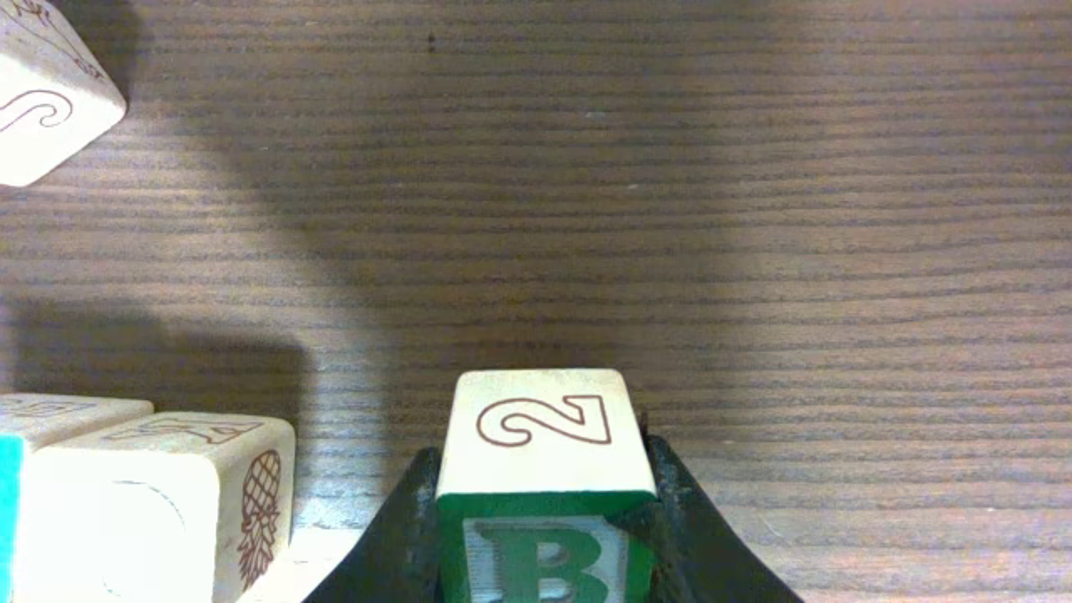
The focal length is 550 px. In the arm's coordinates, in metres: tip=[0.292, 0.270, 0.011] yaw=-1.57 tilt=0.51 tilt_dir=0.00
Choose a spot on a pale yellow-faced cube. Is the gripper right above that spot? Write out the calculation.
Pale yellow-faced cube: at (61, 99)
Going straight down, the gripper lands at: (529, 498)
Gap right in the image ≈ -0.088 m
Gap up in the image ≈ 0.072 m
Image right, in the arm's axes = (cos(yaw), sin(yaw)) = (cos(-1.57), sin(-1.57)) = (0.001, -1.000)
Image up, in the arm's axes = (-sin(yaw), cos(yaw)) = (1.000, 0.001)
Move = gap right · image right + gap up · image up = -0.088 · (0.001, -1.000) + 0.072 · (1.000, 0.001) = (0.072, 0.088) m
Goal = tip + move = (0.292, 0.270) + (0.072, 0.088) = (0.364, 0.358) m
Distance to move = √(0.072² + 0.088²) = 0.114 m
Lined up (within 0.02 m)? 0.114 ≥ 0.02, so no
